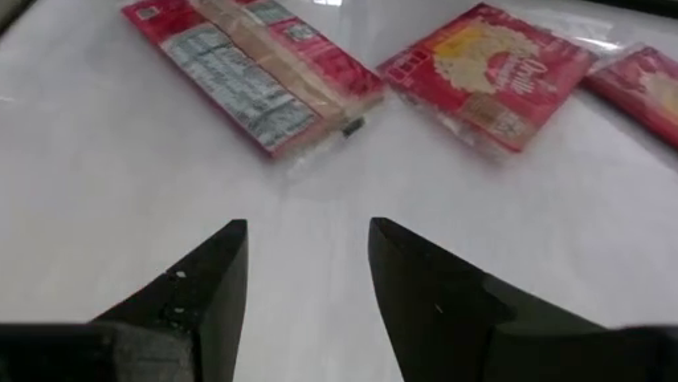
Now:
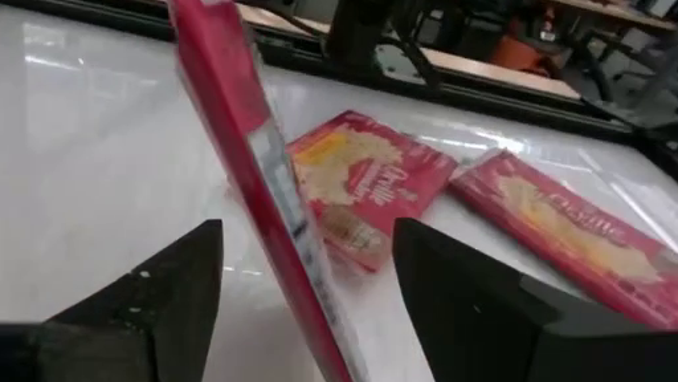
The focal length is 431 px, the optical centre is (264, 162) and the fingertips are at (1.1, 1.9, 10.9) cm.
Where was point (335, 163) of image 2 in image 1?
[474, 55]
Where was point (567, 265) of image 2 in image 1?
out of view
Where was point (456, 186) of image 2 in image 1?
[593, 81]
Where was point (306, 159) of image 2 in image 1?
[445, 51]
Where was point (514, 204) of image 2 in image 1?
[656, 100]
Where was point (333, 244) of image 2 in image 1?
[478, 127]
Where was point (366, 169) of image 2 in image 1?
[504, 61]
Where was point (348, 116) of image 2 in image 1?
[482, 9]
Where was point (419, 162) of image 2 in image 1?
[556, 56]
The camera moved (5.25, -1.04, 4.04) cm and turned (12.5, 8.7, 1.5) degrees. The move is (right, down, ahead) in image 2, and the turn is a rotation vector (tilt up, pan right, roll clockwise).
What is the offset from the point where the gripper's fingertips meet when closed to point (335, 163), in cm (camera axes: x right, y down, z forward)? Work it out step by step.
Match in image 1: (474, 55)
Lens distortion: small
Without the rotation = (474, 55) rotated by (-12.5, -8.7, -1.5) degrees = (392, 150)
Shift in x = 392 - 335 = 57 px
Pixels from centre = 392 - 264 = 128 px
Depth = (focal length × move right - pixels from centre × move ahead) / shift = (431 × 5.25 - 128 × 4.04) / 57 = (2262.75 - 517.12) / 57 = 1745.63 / 57 = 30.6 cm
Right of the camera = (x - centre x) × depth / focal length = (335 - 264) × 30.6 / 431 = 5.0 cm
Down from the camera = (y - centre y) × depth / focal length = (163 - 162) × 30.6 / 431 = 0.1 cm
Offset = (right, down, depth) - fingertips = (5.0, 0.1, 30.6) - (1.1, 1.9, 10.9) = (3.9, -1.8, 19.7) cm
Between the fingers? no
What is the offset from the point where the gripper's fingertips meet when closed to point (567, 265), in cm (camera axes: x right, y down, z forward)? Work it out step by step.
Match in image 1: out of view, so can't triangulate
Estimated depth ≈ 27.5 cm
Right of the camera ≈ 19.6 cm
Down from the camera ≈ 6.7 cm
Offset = (right, down, depth) - fingertips = (19.6, 6.7, 27.5) - (1.1, 1.9, 10.9) = (18.5, 4.8, 16.6) cm
Between the fingers? no
